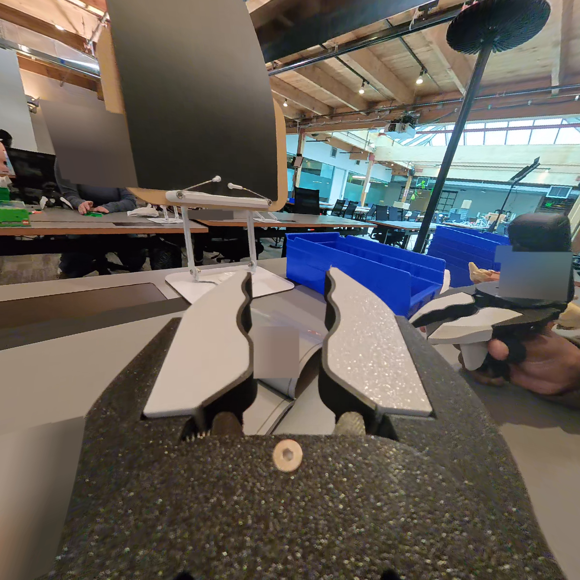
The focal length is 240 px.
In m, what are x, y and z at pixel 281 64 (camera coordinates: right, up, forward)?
(-0.155, 4.065, 4.381)

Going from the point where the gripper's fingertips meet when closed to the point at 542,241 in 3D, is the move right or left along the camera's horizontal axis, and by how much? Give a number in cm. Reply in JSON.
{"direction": "right", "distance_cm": 25.1}

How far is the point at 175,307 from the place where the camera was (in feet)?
1.239

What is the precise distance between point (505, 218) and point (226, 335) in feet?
20.792

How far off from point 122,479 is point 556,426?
39.6 centimetres

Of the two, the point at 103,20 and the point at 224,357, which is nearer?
the point at 224,357

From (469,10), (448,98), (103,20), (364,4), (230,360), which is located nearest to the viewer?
(230,360)

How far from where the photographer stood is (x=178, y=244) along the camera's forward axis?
158.5 centimetres

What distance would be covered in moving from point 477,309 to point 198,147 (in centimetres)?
48.1

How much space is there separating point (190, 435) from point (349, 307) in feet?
0.221

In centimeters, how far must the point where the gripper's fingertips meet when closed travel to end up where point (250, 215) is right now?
43.1

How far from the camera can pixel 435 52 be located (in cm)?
373.4

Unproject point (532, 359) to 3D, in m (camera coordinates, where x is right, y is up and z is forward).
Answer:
(0.253, -0.072, 0.254)

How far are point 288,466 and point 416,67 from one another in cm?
618.4

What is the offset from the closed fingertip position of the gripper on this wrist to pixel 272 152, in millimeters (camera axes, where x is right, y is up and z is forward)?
(-37, 290, 384)

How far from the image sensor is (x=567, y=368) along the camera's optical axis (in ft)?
0.816

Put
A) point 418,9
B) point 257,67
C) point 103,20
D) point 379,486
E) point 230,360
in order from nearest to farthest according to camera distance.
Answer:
point 379,486 < point 230,360 < point 257,67 < point 418,9 < point 103,20

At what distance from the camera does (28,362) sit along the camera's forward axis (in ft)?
0.785

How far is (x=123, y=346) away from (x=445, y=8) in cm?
453.1

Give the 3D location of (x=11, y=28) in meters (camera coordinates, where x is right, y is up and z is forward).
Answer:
(-4.272, 4.016, 3.738)

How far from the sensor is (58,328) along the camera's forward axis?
29.1cm

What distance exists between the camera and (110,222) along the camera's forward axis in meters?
1.436

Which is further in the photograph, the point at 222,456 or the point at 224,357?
the point at 224,357

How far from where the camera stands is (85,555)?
3.8 centimetres

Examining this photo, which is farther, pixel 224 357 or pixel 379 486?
pixel 224 357

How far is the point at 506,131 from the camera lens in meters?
4.946

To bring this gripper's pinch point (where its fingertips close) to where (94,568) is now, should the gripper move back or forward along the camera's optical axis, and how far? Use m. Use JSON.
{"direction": "back", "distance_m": 0.107}
